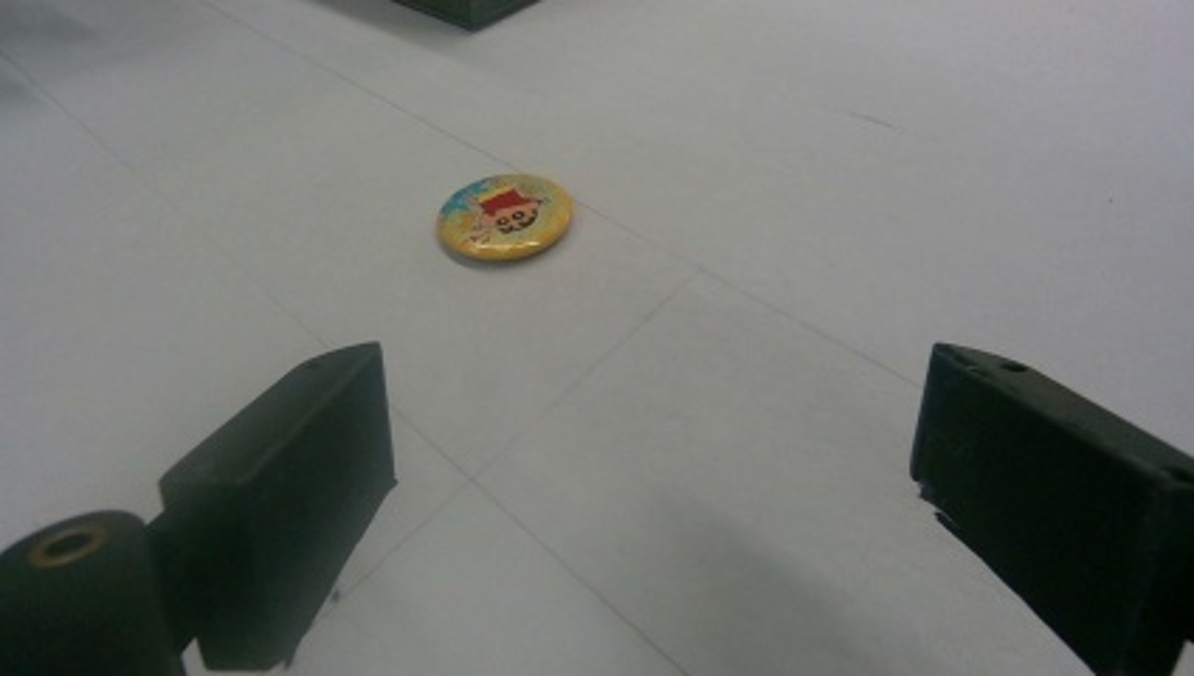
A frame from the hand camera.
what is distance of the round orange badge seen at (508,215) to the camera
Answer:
0.196 m
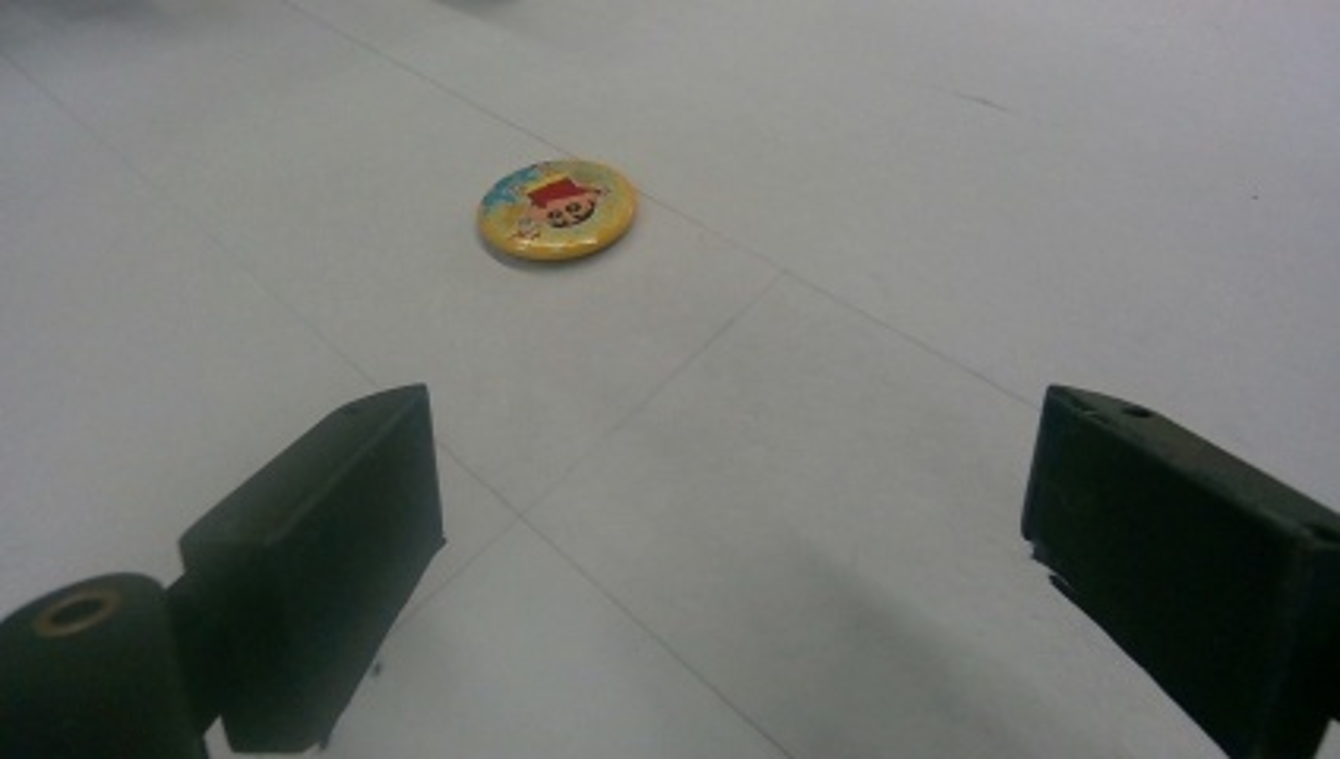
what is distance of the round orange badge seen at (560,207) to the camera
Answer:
0.188 m
